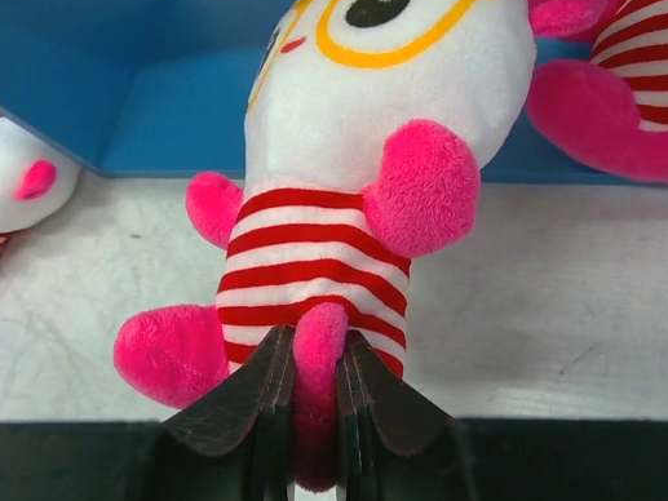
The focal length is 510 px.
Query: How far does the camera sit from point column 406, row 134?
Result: The depth is 13.3 centimeters.
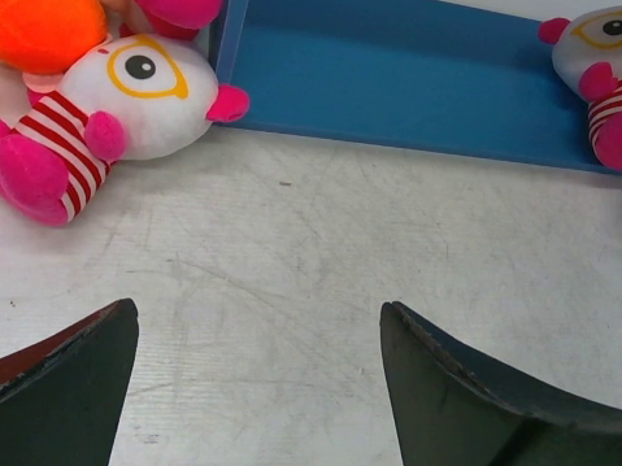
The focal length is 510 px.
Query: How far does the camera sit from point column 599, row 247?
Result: The depth is 52.4 centimeters.
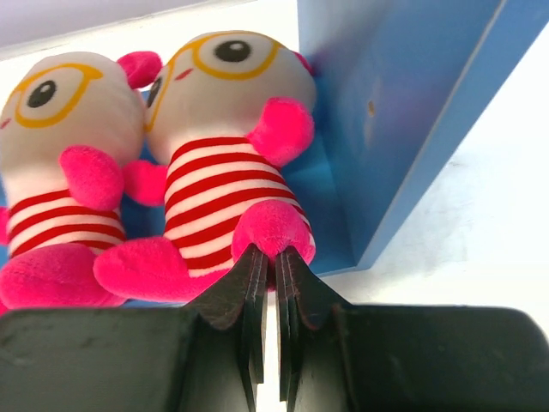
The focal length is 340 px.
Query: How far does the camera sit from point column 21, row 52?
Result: The depth is 37.5 centimeters.
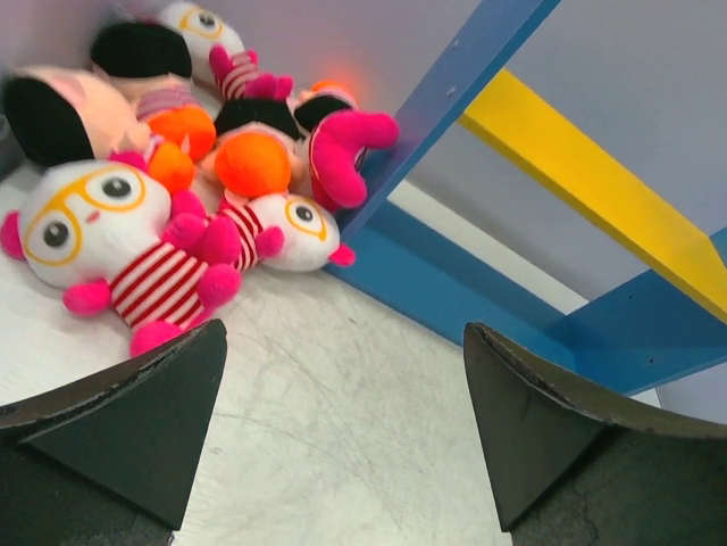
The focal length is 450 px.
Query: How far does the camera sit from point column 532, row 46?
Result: The depth is 65.2 centimeters.
